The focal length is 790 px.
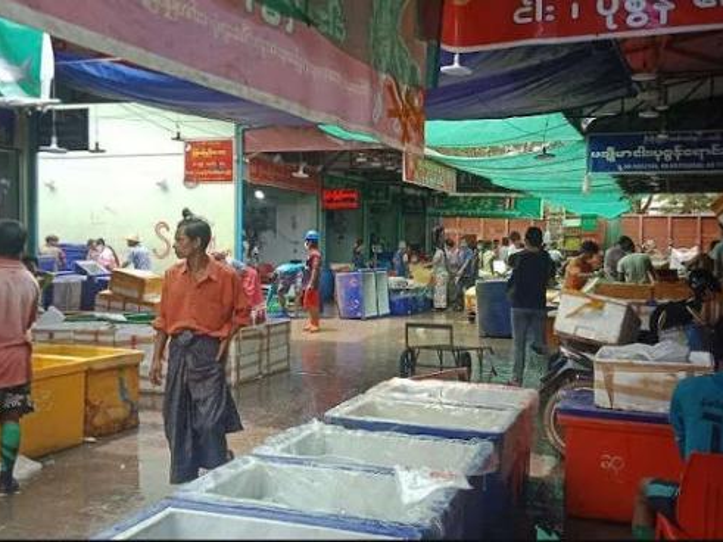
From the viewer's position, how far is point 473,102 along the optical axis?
276 inches

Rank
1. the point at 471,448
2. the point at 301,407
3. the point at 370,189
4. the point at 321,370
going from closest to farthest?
the point at 471,448
the point at 301,407
the point at 321,370
the point at 370,189

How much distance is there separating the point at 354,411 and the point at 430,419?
17.0 inches

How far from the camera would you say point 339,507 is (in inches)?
112

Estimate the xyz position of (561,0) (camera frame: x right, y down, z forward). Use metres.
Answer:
(1.06, -1.43, 4.14)

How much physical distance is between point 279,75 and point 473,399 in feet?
7.64

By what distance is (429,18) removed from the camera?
4.38m

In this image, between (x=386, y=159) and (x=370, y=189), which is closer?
(x=386, y=159)

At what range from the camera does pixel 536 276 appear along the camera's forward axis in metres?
8.15

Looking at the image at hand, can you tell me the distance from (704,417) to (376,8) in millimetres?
2421

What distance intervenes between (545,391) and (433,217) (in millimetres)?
26293

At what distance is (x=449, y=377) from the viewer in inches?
221

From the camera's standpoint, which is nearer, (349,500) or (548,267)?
(349,500)

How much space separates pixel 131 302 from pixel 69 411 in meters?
4.67

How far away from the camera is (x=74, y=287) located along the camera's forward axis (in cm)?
1508

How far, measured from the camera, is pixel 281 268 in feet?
57.9

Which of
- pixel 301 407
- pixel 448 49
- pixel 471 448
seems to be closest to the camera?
pixel 471 448

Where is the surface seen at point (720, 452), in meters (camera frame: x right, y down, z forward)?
(1.36, 0.69, 2.95)

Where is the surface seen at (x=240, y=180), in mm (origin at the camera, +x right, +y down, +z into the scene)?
(-2042, -1534, 13474)

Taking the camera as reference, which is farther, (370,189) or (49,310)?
(370,189)

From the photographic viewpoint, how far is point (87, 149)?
11.5 m

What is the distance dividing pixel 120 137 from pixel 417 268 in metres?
8.83

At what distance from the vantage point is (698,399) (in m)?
3.01
